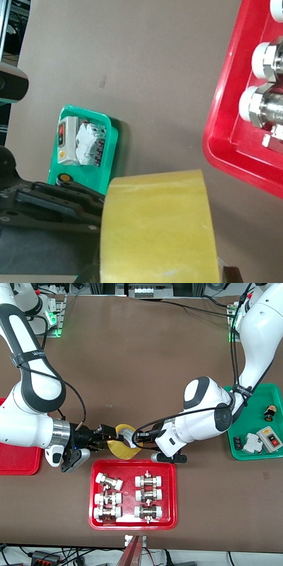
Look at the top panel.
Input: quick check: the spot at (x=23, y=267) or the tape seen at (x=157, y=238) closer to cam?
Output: the tape seen at (x=157, y=238)
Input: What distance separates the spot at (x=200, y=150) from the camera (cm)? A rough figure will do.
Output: 47 cm
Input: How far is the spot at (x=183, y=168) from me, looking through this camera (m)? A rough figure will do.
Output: 0.50 m
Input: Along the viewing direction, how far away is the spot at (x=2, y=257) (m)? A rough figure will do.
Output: 0.20 m
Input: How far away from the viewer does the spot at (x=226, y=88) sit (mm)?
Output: 411 mm
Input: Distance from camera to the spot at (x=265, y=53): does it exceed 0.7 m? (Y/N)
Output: N
